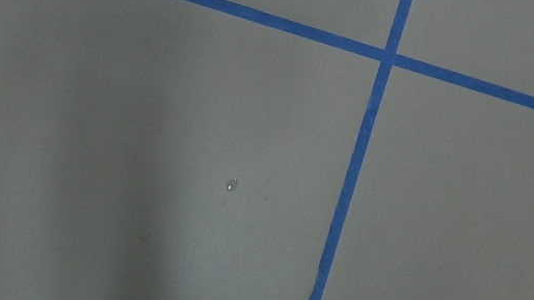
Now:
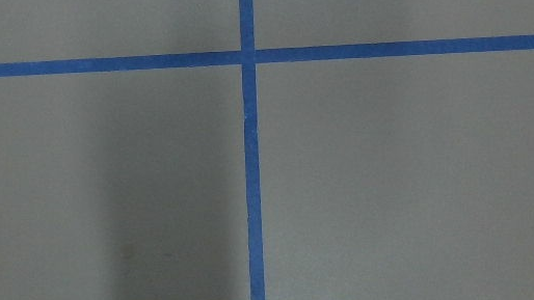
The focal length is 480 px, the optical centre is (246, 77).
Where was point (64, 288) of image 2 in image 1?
[166, 198]
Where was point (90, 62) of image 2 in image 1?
[254, 12]
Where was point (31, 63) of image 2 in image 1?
out of view
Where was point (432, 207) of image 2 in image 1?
[486, 226]
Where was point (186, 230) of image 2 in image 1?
[288, 183]
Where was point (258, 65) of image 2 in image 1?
[393, 67]
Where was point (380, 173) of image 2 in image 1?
[457, 187]
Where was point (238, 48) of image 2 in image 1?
[383, 46]
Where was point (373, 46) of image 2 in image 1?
[489, 85]
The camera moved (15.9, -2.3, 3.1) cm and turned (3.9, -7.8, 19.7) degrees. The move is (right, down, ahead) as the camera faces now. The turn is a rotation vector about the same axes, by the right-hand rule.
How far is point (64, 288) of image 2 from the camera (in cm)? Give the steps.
Match in image 1: (166, 198)
Lens distortion: small
Corrected for the turn = (166, 198) rotated by (-3.9, 7.8, -19.7) degrees = (281, 241)
Disparity in x = 281 - 64 = 217 px
Pixels from centre = 281 - 246 = 35 px
Depth = (focal length * move right - pixels from centre * move ahead) / disparity = (480 * 15.9 - 35 * 3.1) / 217 = (7632 - 108.5) / 217 = 7523.5 / 217 = 34.7 cm
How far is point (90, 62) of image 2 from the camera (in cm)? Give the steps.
Match in image 1: (254, 12)
Lens distortion: small
Corrected for the turn = (254, 12) rotated by (-3.9, 7.8, -19.7) degrees = (301, 34)
Disparity in x = 301 - 90 = 211 px
Pixels from centre = 301 - 246 = 55 px
Depth = (focal length * move right - pixels from centre * move ahead) / disparity = (480 * 15.9 - 55 * 3.1) / 211 = (7632 - 170.5) / 211 = 7461.5 / 211 = 35.4 cm
